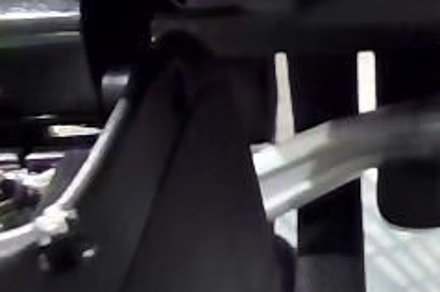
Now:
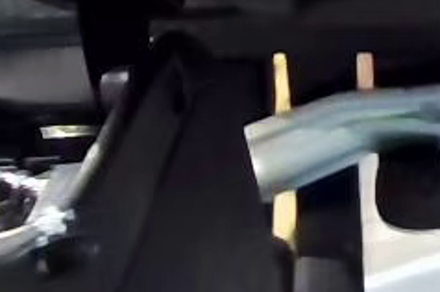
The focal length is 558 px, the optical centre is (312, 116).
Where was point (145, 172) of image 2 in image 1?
on the gripper
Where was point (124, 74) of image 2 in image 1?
on the gripper
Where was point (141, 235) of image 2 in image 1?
on the gripper
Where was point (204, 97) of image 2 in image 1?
on the gripper
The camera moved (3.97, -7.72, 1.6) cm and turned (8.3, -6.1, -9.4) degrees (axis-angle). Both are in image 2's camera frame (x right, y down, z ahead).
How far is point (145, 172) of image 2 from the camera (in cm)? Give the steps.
Same point in image 1: it moves with the camera, so can't triangulate
Depth by eye: about 5.8 cm
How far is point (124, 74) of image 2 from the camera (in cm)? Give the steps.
Same point in image 1: it moves with the camera, so can't triangulate
Depth by eye: about 6.1 cm
